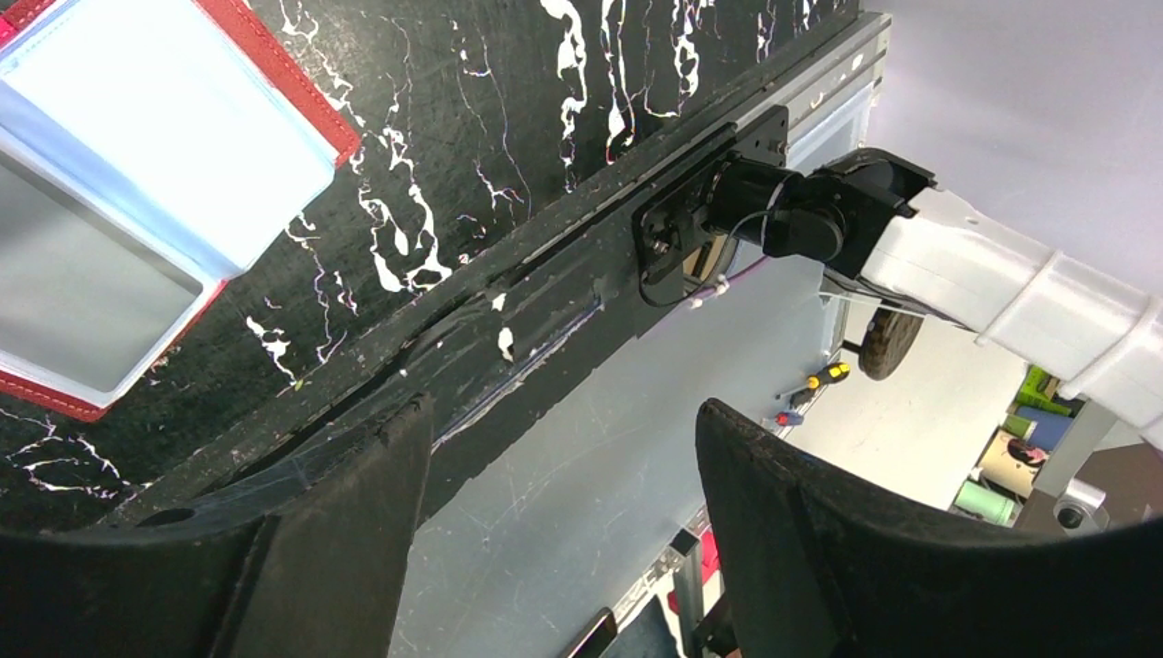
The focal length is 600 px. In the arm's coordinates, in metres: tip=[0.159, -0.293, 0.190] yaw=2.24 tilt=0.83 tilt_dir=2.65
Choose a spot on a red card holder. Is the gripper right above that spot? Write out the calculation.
Red card holder: pixel (253, 34)
Going straight down, the gripper lands at: (284, 222)
Offset right in the picture ≈ 0.010 m, ignoring height (the point only appears left of the landing spot because of the viewpoint)
Offset up in the picture ≈ 0.070 m
Picture right, in the arm's axes = (cos(yaw), sin(yaw)) = (cos(2.24), sin(2.24)) = (-0.620, 0.784)
Picture up, in the arm's axes = (-sin(yaw), cos(yaw)) = (-0.784, -0.620)
Move = offset right × picture right + offset up × picture up = 0.010 × (-0.620, 0.784) + 0.070 × (-0.784, -0.620) = (-0.061, -0.036) m
New position = tip + move = (0.159, -0.293) + (-0.061, -0.036) = (0.098, -0.329) m
Length of the move = √((-0.061)² + (-0.036)²) = 0.071 m
Lined up (within 0.02 m)? 0.071 ≥ 0.02, so no
